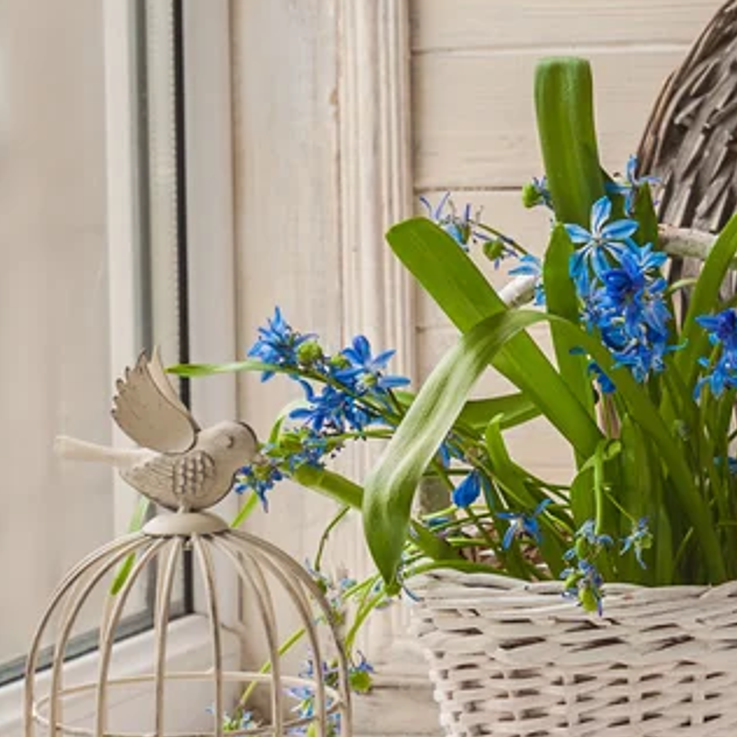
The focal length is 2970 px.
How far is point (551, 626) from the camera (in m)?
0.993
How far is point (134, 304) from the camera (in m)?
1.428
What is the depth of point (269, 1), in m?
1.457
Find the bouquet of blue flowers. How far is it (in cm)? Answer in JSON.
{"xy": [651, 381], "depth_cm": 100.8}
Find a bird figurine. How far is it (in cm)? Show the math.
Location: (166, 444)
Opposite edges: (110, 413), (234, 476)
Size in pixels = sqrt((234 - 110)**2 + (476 - 413)**2) = 139 px
True size ~ 4.5 cm
Depth = focal length * true size / size in pixels = 2970 * 4.5 / 139 = 96.2 cm
